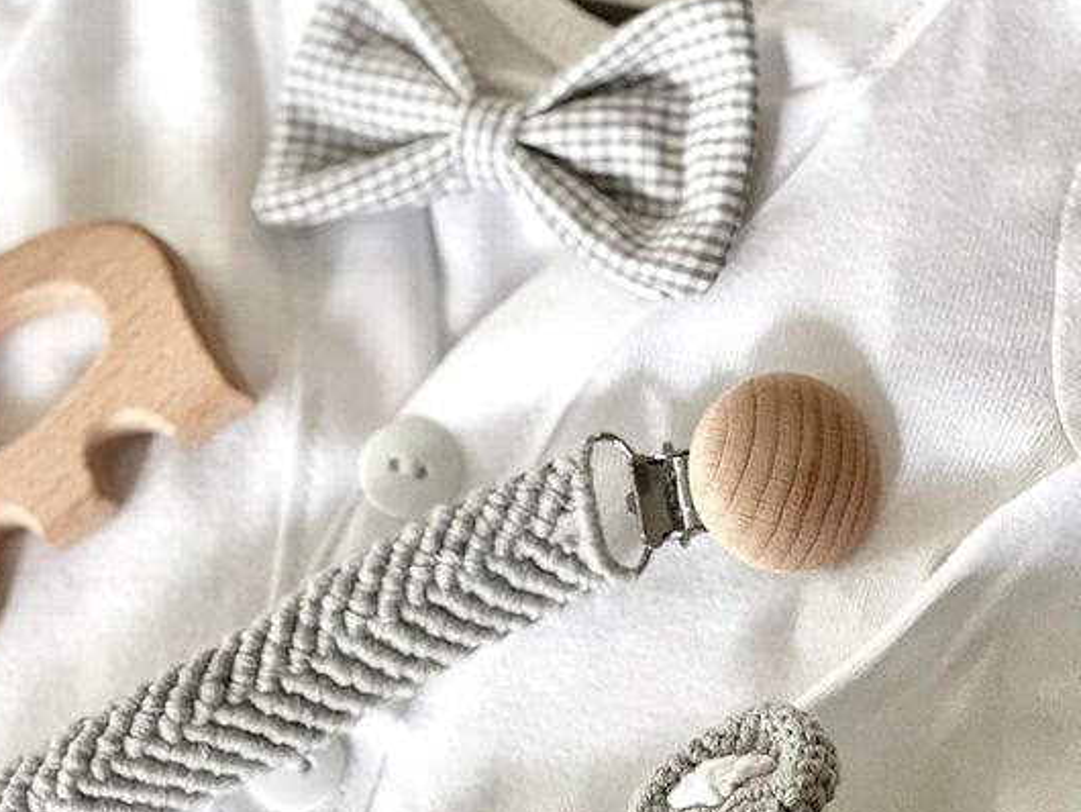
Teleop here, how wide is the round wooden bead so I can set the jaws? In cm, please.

3.1 centimetres

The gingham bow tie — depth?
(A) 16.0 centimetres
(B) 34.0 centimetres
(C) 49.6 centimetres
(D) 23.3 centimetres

(C)

